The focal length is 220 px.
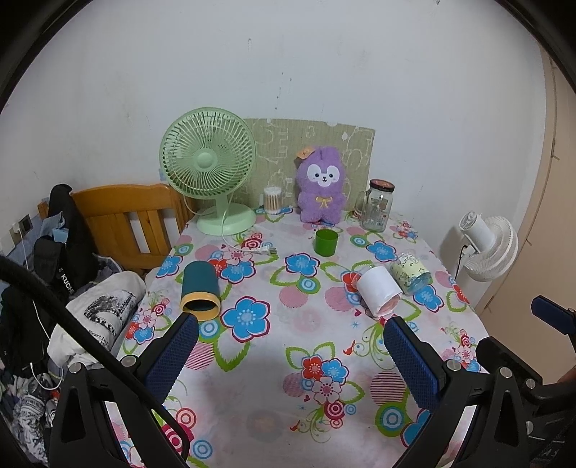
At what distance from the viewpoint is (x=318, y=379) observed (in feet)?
0.898

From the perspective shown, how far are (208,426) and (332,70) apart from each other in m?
0.818

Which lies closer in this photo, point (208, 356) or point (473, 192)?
point (208, 356)

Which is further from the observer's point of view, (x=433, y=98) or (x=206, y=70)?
(x=433, y=98)

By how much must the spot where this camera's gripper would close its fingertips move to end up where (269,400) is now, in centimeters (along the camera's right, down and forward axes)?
(-2.7, 16.5, 11.5)

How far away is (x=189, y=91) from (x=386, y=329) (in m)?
0.717

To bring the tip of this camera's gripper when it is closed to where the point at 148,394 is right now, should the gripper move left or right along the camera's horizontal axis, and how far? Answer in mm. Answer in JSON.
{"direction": "left", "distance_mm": 48}

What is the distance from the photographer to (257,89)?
498mm

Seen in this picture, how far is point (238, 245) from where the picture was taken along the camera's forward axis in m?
0.533

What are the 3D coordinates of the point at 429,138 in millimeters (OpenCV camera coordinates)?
(479, -386, 579)

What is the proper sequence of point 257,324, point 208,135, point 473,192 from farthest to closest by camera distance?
point 473,192 → point 208,135 → point 257,324

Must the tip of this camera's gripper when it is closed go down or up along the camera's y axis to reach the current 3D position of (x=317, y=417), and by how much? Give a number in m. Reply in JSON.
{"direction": "down", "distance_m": 0.181}

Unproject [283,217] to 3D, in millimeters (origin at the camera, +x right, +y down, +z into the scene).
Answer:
(-19, -101, 661)

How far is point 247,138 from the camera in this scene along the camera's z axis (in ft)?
1.383

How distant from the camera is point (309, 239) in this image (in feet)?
1.852

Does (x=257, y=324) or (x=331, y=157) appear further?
(x=331, y=157)

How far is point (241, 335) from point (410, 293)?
13.59 inches

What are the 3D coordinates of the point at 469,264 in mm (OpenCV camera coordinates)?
(716, 53, 670)

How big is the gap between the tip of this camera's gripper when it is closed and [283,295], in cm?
27.9

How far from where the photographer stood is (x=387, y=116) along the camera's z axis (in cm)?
54.6

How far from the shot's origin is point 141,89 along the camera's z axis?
43.4 cm

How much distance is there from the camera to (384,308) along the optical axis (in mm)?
377

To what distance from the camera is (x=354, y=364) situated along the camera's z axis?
29.3cm

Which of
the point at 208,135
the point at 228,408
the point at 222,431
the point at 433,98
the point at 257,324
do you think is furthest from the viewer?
the point at 433,98

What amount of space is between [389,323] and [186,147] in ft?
1.544

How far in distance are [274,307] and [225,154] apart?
0.321 metres

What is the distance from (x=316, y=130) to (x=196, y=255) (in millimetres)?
480
